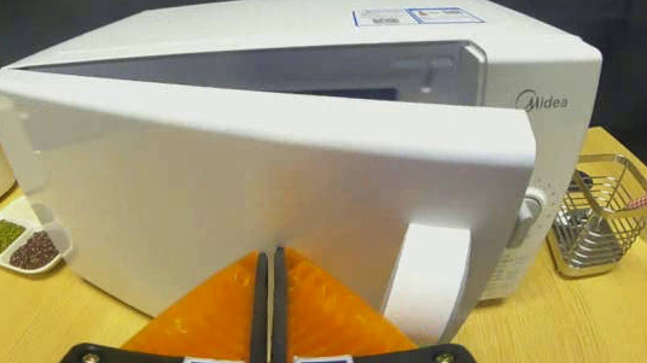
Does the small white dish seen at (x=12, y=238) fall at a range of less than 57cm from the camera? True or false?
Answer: true
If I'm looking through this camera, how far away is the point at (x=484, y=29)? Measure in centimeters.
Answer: 18.4cm
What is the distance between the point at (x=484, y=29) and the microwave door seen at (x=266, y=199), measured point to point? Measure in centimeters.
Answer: 15.1cm
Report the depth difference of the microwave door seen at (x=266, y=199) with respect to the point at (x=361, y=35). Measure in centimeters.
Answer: -4.4cm
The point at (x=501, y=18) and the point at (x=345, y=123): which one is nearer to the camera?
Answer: the point at (x=345, y=123)
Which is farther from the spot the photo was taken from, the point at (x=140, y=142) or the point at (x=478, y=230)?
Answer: the point at (x=140, y=142)
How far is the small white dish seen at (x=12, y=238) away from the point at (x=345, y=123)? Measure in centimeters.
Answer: 46.5cm
